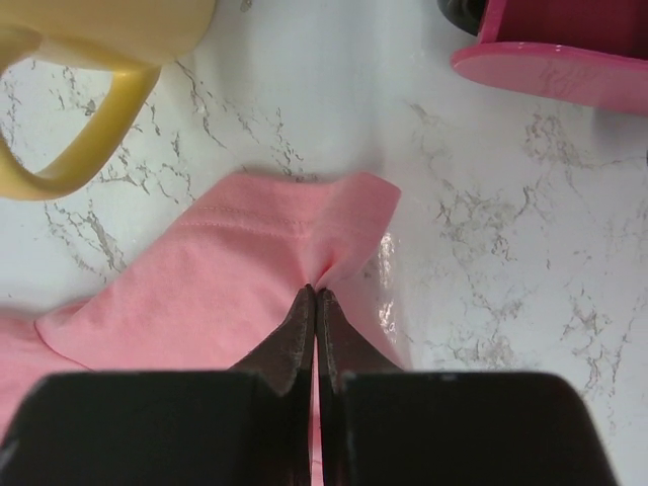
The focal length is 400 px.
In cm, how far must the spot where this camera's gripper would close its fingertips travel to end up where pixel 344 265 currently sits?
1.7

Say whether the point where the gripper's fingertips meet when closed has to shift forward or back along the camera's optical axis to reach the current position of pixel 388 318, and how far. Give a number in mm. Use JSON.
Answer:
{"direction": "forward", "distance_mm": 35}

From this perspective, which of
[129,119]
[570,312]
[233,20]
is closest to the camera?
[129,119]

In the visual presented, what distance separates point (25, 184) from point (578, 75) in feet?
0.506

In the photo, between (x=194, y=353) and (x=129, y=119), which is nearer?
(x=129, y=119)

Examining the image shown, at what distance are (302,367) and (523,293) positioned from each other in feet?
0.456

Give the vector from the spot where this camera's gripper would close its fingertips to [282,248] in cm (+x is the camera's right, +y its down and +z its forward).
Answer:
(-1.5, -1.9, 2.3)

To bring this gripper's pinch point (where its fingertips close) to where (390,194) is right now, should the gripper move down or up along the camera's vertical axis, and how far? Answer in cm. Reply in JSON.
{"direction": "up", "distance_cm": 4.1}

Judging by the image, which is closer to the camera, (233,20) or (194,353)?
(233,20)

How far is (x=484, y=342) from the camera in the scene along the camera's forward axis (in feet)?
0.609

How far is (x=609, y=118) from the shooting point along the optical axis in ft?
0.534

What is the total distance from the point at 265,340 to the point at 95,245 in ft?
0.421

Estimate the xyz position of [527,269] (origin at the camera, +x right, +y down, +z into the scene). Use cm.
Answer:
(9.2, 1.2, 17.8)

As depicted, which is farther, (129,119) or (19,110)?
(19,110)

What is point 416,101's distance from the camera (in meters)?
0.164

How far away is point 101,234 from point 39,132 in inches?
2.01

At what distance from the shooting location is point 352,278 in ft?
0.593

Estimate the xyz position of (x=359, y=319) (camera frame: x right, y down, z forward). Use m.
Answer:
(0.017, 0.035, 0.182)

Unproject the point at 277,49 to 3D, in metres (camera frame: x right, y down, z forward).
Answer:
(-0.018, -0.080, 0.162)

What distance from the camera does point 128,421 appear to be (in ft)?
0.104

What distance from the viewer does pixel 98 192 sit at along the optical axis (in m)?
0.178

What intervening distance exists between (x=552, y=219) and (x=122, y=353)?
205 millimetres

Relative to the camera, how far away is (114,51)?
11.8 cm

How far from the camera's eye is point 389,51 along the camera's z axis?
0.526ft

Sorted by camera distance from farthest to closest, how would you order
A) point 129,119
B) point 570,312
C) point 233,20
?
point 570,312 > point 233,20 > point 129,119

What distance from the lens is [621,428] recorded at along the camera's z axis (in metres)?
0.193

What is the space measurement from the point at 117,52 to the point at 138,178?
67 millimetres
